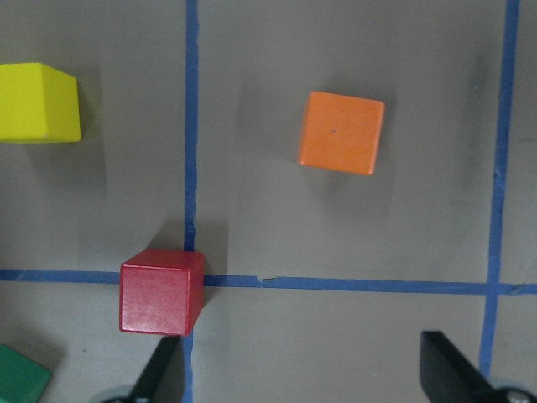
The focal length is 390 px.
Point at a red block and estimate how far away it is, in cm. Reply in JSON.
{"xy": [161, 300], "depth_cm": 26.8}
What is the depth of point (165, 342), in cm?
13.8
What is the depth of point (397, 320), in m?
0.319
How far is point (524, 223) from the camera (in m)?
0.311
